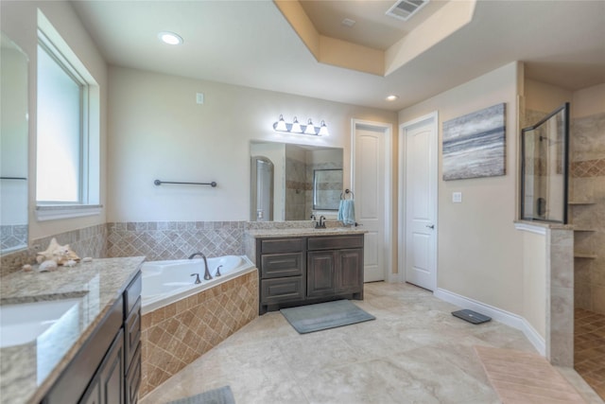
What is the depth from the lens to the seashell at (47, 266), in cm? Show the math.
Edge pixels: (38, 267), (57, 264)
True size across the view ≈ 9.2 cm
Apparent size = √((57 - 38)² + (267 - 264)²) = 19 px
Focal length ≈ 270 px
Distance = focal length · true size / apparent size = 270 · 9.2 / 19 = 130.7 cm
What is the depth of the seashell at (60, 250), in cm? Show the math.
Edge pixels: (36, 255), (80, 258)
True size across the view ≈ 23.0 cm
Apparent size = √((80 - 36)² + (258 - 255)²) = 44 px
Distance = focal length · true size / apparent size = 270 · 23.0 / 44 = 141.1 cm
